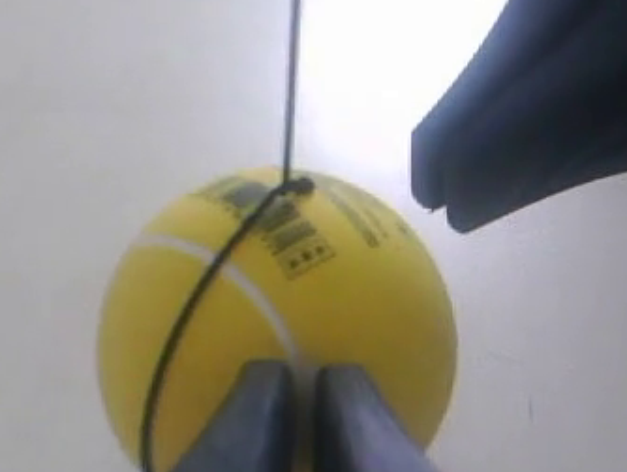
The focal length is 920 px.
Operator: How far from pixel (344, 0) is pixel (297, 72) in centimeters? Format: JSON
Robot: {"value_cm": 10.7}
Operator: How far from pixel (160, 361) is pixel (597, 301) in centimeters? Format: JSON
Robot: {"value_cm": 28.5}
Operator: How far from pixel (507, 388) is pixel (457, 463) in centimeters? Format: JSON
Robot: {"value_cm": 4.2}
Operator: Estimate how far from the lens pixel (597, 301) is. Measure in centimeters. Format: JSON
Robot: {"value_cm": 38.3}
Operator: Distance of pixel (297, 72) from the lens in centimeters? Format: JSON
Robot: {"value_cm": 52.8}
Operator: Less than 17 centimeters from the camera: is that where pixel (507, 388) is? Format: JSON
Robot: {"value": false}
Operator: What depth would a depth sensor at the camera report for pixel (286, 110) in centimeters? Format: JSON
Robot: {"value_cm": 48.7}
Operator: Please report the distance between the lens and pixel (457, 463). Measure in centimeters. Format: JSON
Robot: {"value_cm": 31.6}
